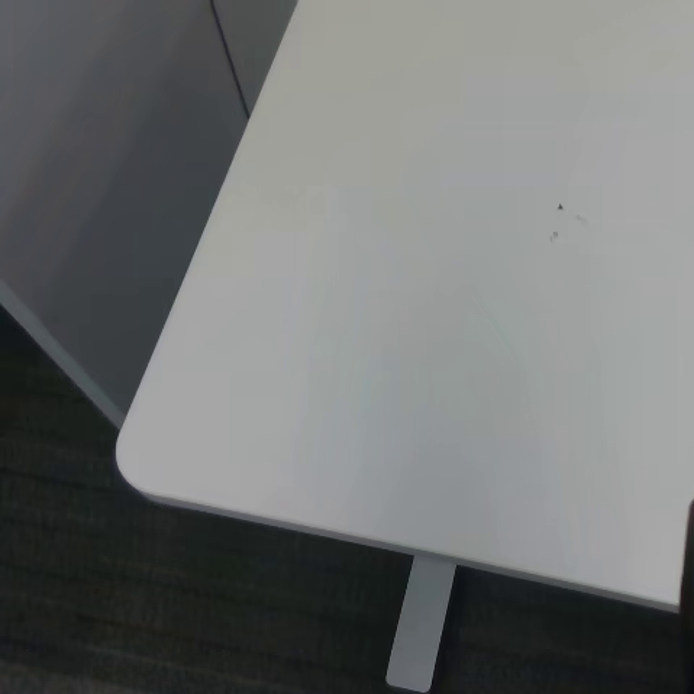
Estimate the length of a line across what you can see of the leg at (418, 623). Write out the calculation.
True size ≈ 6.5 cm
Endpoints: (401, 620), (442, 628)
Apparent size = √((442 - 401)² + (628 - 620)²) = 42 px
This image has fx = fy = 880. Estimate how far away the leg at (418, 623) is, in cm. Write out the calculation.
Depth = focal length · true size / apparent size = 880 · 6.5 / 42 = 136.2 cm
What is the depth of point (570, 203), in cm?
57.3
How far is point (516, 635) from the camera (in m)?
1.377
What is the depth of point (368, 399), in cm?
51.8
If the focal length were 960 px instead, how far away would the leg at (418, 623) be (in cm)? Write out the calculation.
Depth = focal length · true size / apparent size = 960 · 6.5 / 42 = 148.6 cm
